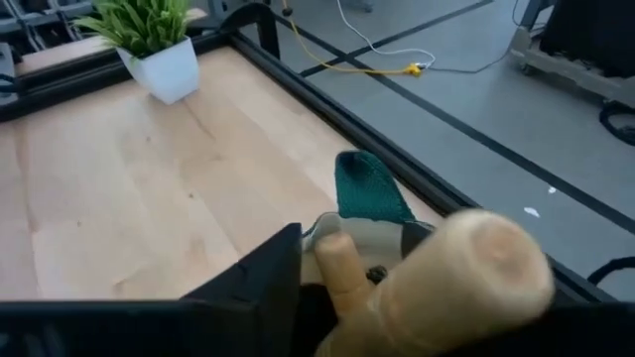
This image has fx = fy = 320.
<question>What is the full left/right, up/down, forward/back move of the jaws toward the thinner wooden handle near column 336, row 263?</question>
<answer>left 0.2 in, down 0.3 in and back 0.2 in</answer>
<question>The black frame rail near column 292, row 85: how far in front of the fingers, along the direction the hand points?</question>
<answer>about 13.0 in</answer>
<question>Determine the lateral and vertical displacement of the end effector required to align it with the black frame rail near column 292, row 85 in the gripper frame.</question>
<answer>left 1.8 in and up 1.0 in</answer>
